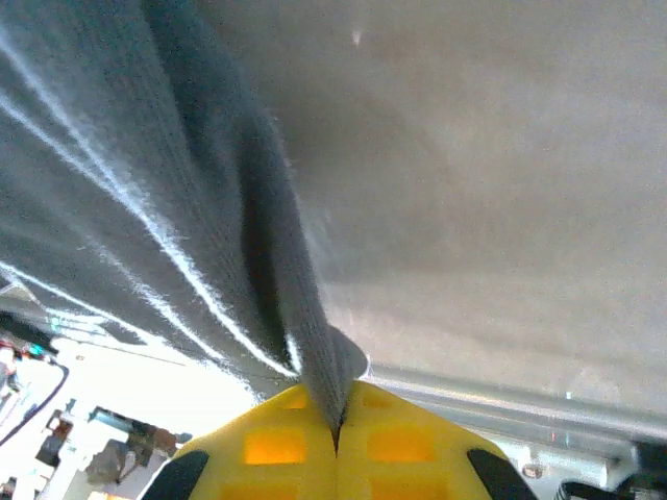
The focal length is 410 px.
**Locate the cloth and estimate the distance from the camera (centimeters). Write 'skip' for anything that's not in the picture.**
<188, 188>, 7.1 cm

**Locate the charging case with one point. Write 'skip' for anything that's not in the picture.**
skip

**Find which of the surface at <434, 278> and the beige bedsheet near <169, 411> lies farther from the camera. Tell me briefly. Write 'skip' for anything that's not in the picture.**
skip

